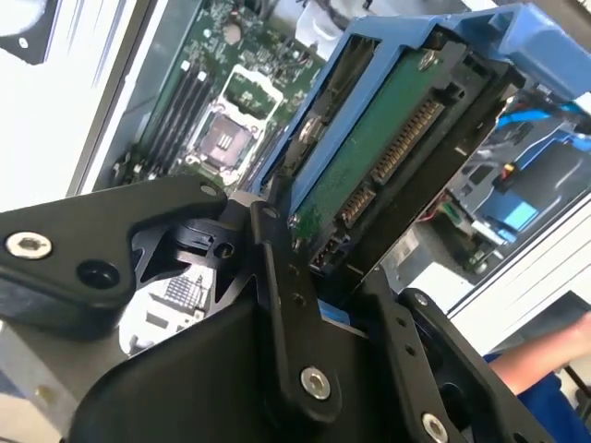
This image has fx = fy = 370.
(1) Distance from camera: which is greater, the spot at pixel (24, 77) or the spot at pixel (339, 100)? Return JSON.
Solution: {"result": "spot at pixel (24, 77)"}
(2) Find which of the spot at pixel (444, 75) and the spot at pixel (426, 270) lies farther from the camera. Return JSON.
Solution: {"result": "spot at pixel (426, 270)"}
(3) Find which of the spot at pixel (554, 423) and the spot at pixel (380, 322) lies farther from the camera. Return JSON.
Solution: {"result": "spot at pixel (554, 423)"}
(4) please estimate depth for the spot at pixel (418, 403)
(Unit: millimetres) Return JSON.
Solution: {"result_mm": 73}
(5) how far is the spot at pixel (339, 100) from the spot at pixel (418, 403) in real life
(Unit: millimetres) Return JSON.
Solution: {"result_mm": 116}
